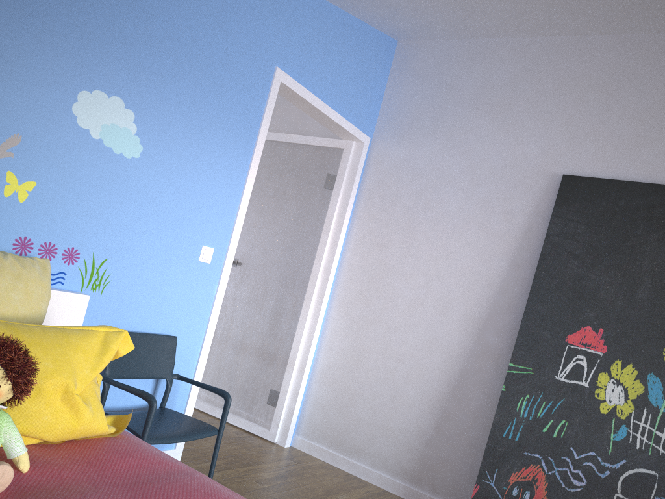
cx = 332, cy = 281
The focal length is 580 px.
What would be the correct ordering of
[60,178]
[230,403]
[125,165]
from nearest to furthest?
[60,178], [125,165], [230,403]

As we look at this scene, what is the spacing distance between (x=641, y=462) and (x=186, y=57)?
9.02 ft

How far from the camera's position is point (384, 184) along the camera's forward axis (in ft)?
12.4

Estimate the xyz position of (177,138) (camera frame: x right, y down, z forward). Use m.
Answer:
(-0.70, -0.64, 2.58)

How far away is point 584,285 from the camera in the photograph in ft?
9.71

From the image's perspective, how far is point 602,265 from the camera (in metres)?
2.94

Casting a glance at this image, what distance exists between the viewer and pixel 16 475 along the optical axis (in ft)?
4.36

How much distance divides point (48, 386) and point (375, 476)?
240cm

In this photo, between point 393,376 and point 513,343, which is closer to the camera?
point 513,343

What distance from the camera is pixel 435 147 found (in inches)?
143

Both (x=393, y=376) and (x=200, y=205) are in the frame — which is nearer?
(x=200, y=205)

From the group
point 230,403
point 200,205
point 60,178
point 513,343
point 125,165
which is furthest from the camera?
point 513,343

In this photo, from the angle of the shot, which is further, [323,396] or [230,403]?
[323,396]

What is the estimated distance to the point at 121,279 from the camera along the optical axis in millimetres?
2490

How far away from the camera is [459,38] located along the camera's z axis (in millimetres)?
3629

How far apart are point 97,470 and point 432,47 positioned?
328 cm

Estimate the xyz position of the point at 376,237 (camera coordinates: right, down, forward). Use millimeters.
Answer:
(290, -285, 3755)

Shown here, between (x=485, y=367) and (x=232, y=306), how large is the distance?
1833mm

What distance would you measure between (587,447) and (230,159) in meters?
2.24

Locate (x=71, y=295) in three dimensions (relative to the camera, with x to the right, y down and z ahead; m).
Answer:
(-1.01, 0.06, 2.22)

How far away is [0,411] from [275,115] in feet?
11.3

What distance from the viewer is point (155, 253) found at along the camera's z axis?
2610mm

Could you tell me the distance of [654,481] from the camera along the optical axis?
260cm
